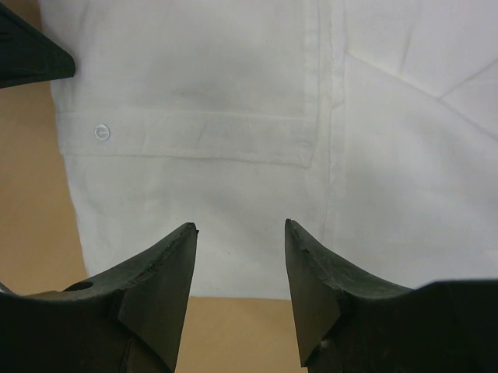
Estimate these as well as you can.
Suppose the image is mirrored across its horizontal midline. Is the white fabric at [341, 116] then left or right of centre?
=> right
Of the left or right border of the picture, which does the small button at [103, 134] sit nearer to?
=> left
If an object at the centre and the white fabric at [341, 116] were listed from left to right, would the white fabric at [341, 116] be listed before or after the centre object?
=> after
Turned upside down, would this picture show the small button at [103, 134] on the gripper's left?
=> no
